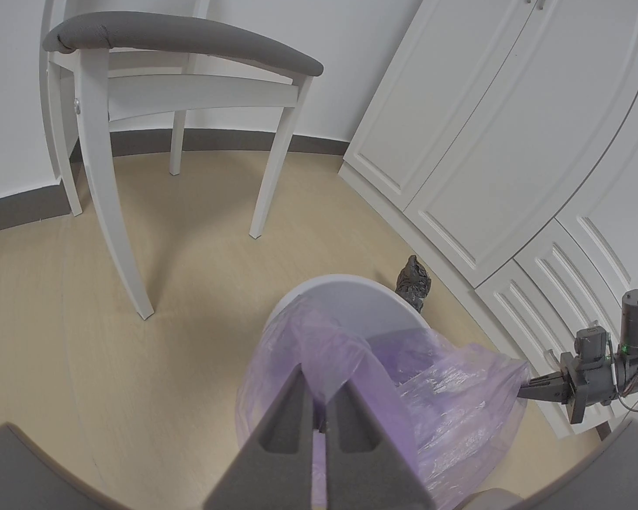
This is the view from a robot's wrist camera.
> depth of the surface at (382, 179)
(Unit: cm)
89.4
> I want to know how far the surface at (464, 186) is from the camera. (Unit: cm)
66.3
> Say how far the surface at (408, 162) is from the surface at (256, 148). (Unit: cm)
65.2
